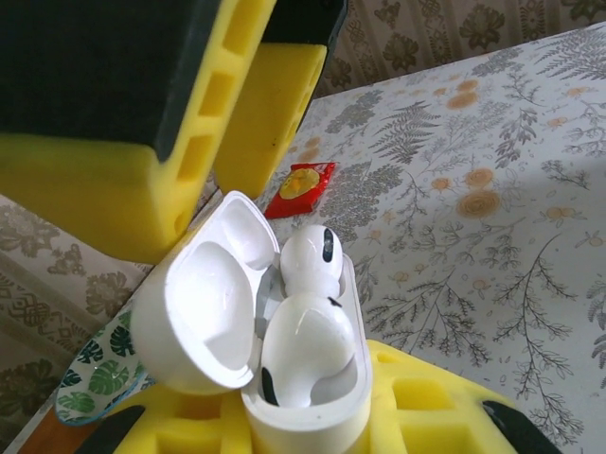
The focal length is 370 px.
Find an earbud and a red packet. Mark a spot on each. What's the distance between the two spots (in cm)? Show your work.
Earbud: pixel (310, 342), depth ~ 5.6 cm
Red packet: pixel (299, 193), depth ~ 49.4 cm
Difference in the image plane ~ 6.4 cm
Depth difference = 49.4 - 5.6 = 43.8 cm
Straight-line distance = sqrt(difference in the image plane**2 + depth difference**2) = sqrt(6.4**2 + 43.8**2) = 44.3 cm
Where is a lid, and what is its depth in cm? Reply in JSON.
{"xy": [213, 273], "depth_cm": 6.9}
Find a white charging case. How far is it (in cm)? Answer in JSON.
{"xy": [204, 305], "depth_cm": 6.0}
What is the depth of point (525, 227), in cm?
31.4
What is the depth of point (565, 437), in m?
0.20
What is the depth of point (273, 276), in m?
0.09
